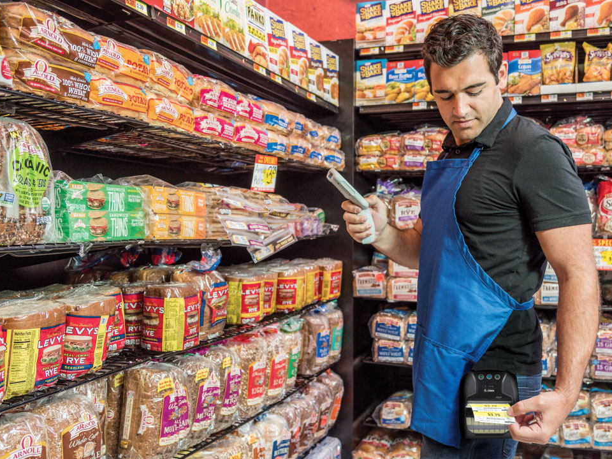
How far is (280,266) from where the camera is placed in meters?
2.92

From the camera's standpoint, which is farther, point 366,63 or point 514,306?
point 366,63

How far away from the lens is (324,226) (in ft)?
10.5

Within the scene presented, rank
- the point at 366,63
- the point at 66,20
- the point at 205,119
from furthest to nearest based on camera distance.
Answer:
the point at 366,63
the point at 205,119
the point at 66,20

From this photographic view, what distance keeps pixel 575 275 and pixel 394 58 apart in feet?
8.03

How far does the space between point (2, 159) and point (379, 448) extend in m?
2.80

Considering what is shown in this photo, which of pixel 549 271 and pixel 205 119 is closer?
pixel 205 119

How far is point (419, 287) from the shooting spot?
6.12 feet

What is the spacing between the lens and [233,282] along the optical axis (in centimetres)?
245

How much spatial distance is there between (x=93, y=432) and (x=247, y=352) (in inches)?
33.6

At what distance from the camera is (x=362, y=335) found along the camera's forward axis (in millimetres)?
3578

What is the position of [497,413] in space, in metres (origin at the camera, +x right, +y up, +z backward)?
(0.54, -0.51, -1.44)

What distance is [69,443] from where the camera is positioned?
1.54 metres

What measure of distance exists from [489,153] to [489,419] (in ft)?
2.60

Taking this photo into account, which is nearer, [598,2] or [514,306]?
[514,306]

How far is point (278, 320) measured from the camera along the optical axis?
104 inches

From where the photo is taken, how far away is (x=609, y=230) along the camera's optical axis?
2.99m

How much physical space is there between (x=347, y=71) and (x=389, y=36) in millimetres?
337

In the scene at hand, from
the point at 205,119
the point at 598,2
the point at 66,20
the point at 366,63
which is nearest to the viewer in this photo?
the point at 66,20

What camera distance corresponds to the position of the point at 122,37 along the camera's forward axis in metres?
2.06

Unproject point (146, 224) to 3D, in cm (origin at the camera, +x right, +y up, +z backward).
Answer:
(-56, 2, -191)

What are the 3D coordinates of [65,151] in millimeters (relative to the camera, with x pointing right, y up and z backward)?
(-939, 306, -2134)

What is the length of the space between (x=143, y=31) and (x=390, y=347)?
7.58 ft
